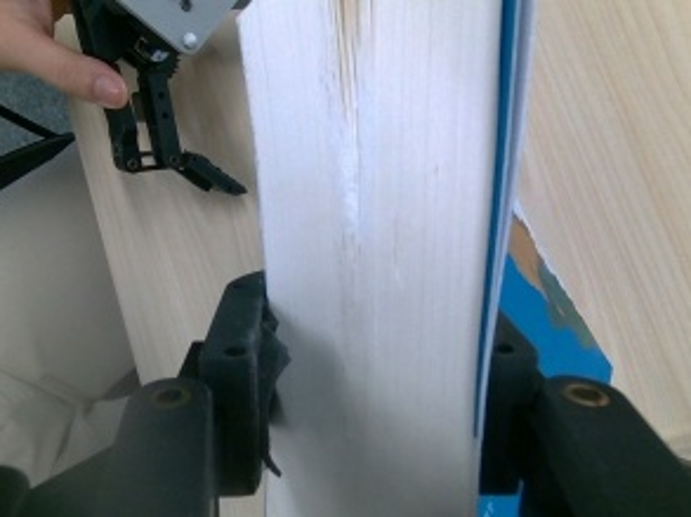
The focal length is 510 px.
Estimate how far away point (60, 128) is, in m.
1.07
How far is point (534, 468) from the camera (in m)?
0.07
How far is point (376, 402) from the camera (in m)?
0.08
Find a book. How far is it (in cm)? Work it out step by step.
Location: (371, 237)
Edges: (270, 282), (498, 282)
Span in pixels = 498 - 270 = 228 px
True span: about 3.8 cm
Distance = focal length * true span / span in pixels = 510 * 3.8 / 228 = 8.5 cm
